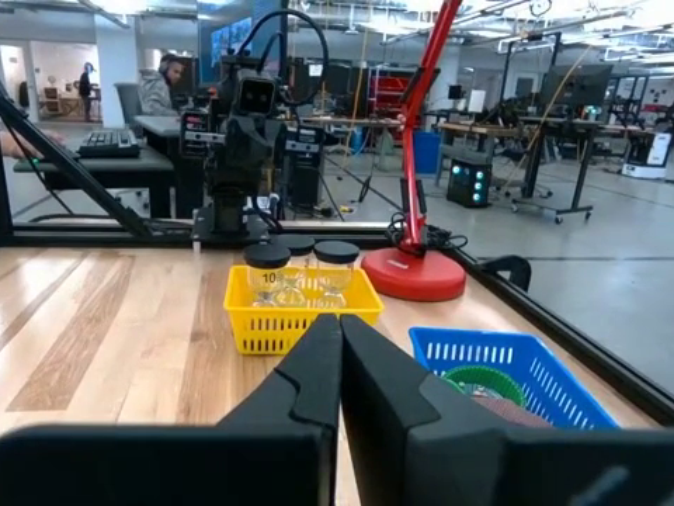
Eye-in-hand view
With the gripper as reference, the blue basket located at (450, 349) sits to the right.
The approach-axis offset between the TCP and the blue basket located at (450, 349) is 25.2 centimetres.
